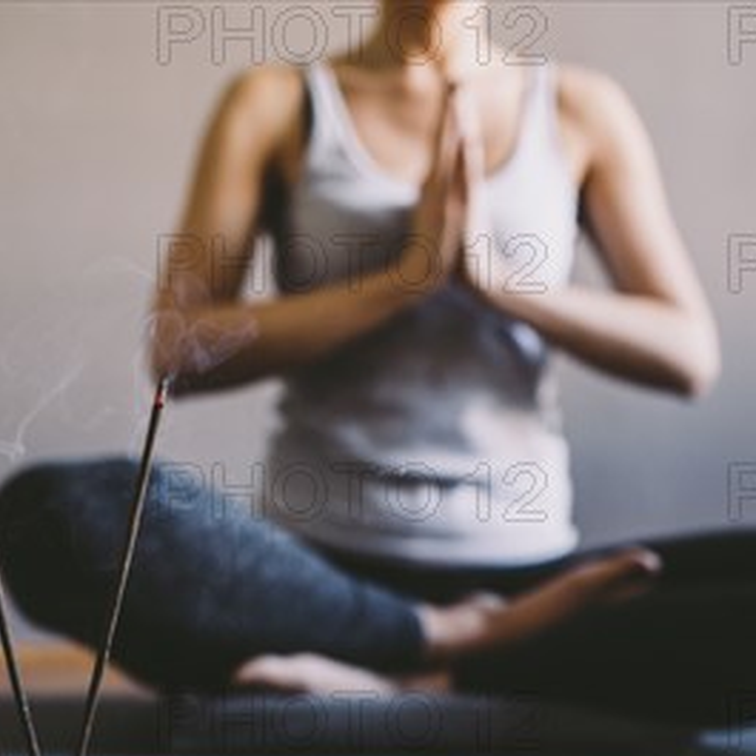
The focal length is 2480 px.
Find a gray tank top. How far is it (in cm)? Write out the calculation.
Pixel: (432, 366)
Endpoints: (329, 69), (426, 560)
Apparent size = sqrt((426 - 329)^2 + (560 - 69)^2) = 500 px
Physical size: about 44.7 cm
Distance from the camera = focal length * physical size / apparent size = 2480 * 44.7 / 500 = 221.7 cm
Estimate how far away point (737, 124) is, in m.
2.945
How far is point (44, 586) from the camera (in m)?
2.064
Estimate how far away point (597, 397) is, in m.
2.943
